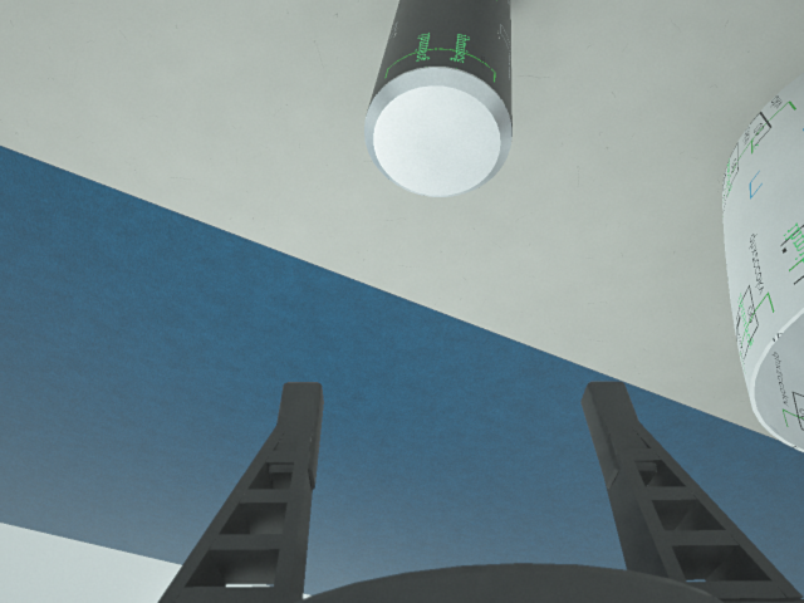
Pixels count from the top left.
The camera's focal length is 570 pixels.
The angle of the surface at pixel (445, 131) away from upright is 90°.
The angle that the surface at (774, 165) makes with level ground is 81°.
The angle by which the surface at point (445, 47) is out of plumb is 0°.
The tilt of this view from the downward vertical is 50°.
